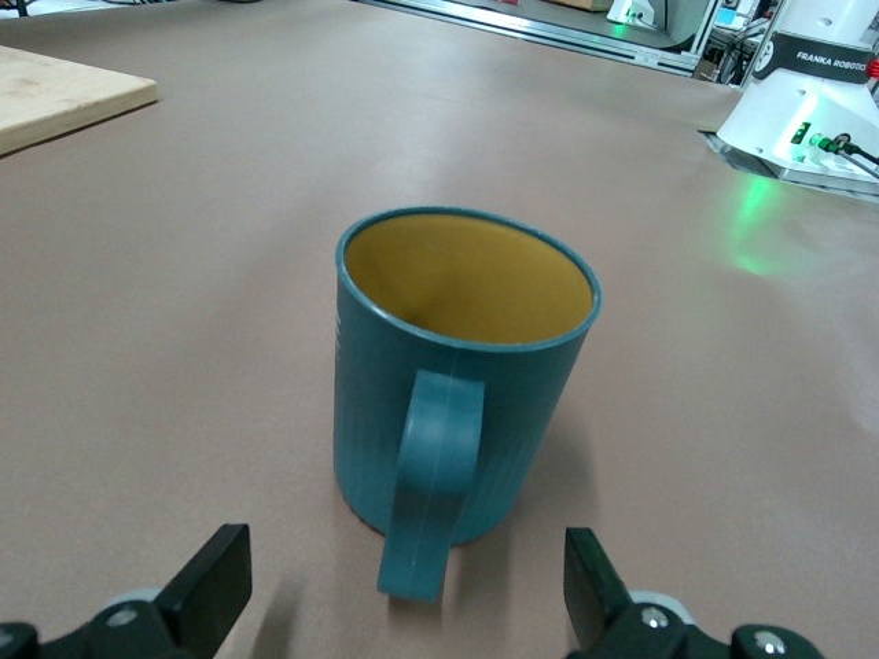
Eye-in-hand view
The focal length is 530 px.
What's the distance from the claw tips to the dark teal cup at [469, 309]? 8.8 cm
